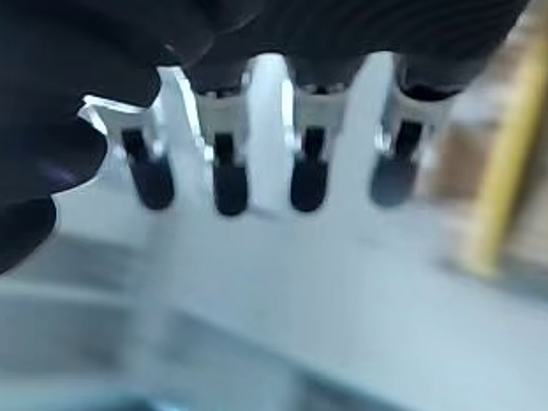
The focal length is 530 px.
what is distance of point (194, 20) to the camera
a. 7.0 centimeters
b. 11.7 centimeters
a.
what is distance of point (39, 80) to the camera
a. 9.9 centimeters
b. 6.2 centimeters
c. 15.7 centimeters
b.
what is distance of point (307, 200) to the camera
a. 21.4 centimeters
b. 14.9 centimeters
a.
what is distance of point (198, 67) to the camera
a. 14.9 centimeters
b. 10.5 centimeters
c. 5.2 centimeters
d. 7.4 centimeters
b.
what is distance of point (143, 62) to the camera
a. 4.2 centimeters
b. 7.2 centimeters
b.
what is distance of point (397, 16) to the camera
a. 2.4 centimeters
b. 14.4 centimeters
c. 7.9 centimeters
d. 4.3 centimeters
c.
